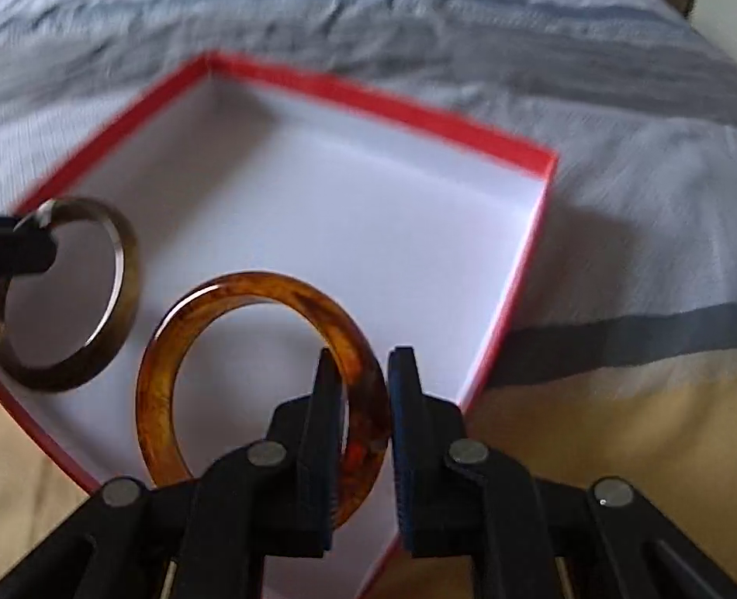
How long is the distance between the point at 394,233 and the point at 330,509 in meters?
0.157

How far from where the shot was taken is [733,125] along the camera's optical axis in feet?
0.968

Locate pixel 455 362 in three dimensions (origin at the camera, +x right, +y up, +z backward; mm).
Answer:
(33, -25, -181)

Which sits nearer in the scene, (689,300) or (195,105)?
(689,300)

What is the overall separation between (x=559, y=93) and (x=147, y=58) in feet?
1.087

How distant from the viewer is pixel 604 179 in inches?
9.53

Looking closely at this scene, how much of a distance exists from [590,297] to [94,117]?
12.97 inches

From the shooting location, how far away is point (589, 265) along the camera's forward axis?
8.02 inches

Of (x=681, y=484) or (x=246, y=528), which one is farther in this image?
(x=681, y=484)

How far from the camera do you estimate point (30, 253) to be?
14.9 cm

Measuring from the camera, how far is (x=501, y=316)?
175mm

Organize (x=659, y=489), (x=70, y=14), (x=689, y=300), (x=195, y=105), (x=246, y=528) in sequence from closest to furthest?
(x=246, y=528)
(x=659, y=489)
(x=689, y=300)
(x=195, y=105)
(x=70, y=14)

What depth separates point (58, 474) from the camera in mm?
151

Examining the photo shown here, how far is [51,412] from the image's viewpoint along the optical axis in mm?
164

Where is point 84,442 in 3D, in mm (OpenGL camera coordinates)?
(-110, -60, -158)

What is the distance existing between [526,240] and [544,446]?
0.094 m

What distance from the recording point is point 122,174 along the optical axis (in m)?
0.227

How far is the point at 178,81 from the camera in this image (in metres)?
0.230

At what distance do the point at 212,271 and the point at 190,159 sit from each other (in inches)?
3.10

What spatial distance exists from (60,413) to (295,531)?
14.9cm

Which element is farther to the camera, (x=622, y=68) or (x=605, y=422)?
(x=622, y=68)

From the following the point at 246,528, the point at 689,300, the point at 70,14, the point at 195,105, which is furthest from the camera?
the point at 70,14

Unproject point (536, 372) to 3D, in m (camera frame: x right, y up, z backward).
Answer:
(0.064, -0.029, -0.174)
